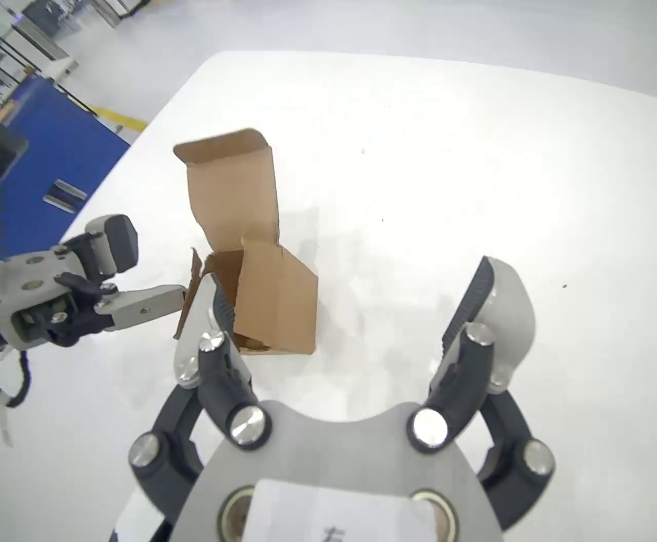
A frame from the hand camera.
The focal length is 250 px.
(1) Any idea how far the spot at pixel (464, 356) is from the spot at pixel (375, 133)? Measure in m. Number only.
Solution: 0.321
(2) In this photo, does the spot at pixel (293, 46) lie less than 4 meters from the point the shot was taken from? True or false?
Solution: true
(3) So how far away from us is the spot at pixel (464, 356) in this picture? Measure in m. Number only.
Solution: 0.067
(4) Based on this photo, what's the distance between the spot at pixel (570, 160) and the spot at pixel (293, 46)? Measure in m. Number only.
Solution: 2.315
